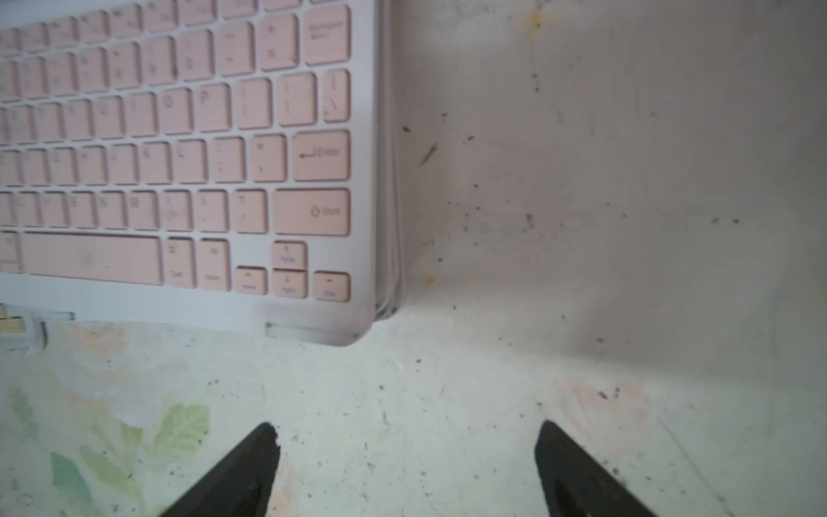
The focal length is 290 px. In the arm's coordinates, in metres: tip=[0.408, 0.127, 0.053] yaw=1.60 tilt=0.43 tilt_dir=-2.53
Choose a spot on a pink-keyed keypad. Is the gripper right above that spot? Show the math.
Pink-keyed keypad: pixel (179, 133)
Going straight down, the gripper lands at: (430, 375)
Gap right in the picture: about -0.094 m
Gap up in the picture: about 0.097 m
Picture right, in the arm's axes = (cos(yaw), sin(yaw)) = (cos(1.60), sin(1.60)) = (-0.029, 1.000)
Picture up, in the arm's axes = (-sin(yaw), cos(yaw)) = (-1.000, -0.029)
Move = gap right * picture right + gap up * picture up = -0.094 * (-0.029, 1.000) + 0.097 * (-1.000, -0.029) = (-0.094, -0.097) m
New position = tip + move = (0.408, 0.127) + (-0.094, -0.097) = (0.314, 0.030) m
Length of the move = sqrt((-0.094)^2 + (-0.097)^2) = 0.135 m
Lined up (within 0.02 m)? 0.135 >= 0.02, so no
